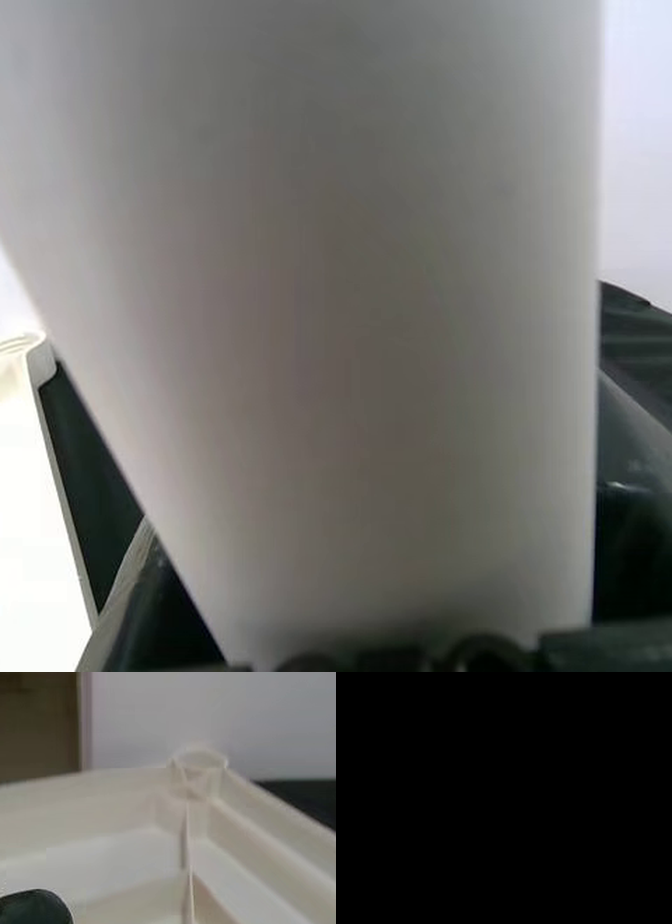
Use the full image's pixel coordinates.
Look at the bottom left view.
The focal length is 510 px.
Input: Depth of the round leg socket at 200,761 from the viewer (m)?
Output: That's 0.476 m.
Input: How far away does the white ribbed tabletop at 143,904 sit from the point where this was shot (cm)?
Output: Roughly 29.2 cm from the viewpoint.
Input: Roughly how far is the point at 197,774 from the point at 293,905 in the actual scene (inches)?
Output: Around 7.5 in.
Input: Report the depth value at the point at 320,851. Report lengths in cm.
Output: Around 33.6 cm.
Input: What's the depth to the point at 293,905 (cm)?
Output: 30.6 cm, roughly.
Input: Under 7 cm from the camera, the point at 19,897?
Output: No.
